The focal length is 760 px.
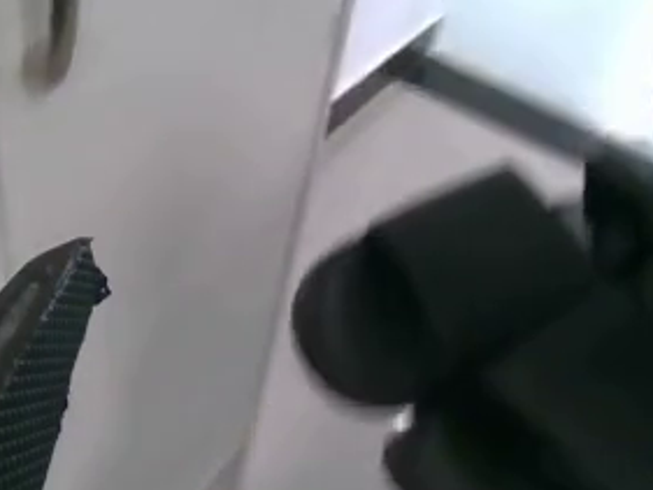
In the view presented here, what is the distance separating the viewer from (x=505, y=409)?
0.315m

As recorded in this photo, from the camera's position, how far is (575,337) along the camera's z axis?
1.058 ft

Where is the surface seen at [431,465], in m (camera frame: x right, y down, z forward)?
(0.045, 0.096, 0.323)

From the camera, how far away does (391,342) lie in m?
0.325

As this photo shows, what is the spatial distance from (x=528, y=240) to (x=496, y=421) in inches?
3.21

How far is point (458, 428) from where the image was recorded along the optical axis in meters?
0.328

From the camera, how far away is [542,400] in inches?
12.18

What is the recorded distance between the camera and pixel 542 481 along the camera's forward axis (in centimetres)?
31.4

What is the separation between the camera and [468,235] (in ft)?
1.100

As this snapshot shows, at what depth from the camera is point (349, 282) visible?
329mm

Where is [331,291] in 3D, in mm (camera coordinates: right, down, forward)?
(2, 20, 325)

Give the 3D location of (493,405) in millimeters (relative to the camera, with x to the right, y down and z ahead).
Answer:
(71, 68, 319)

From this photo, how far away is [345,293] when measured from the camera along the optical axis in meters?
0.327
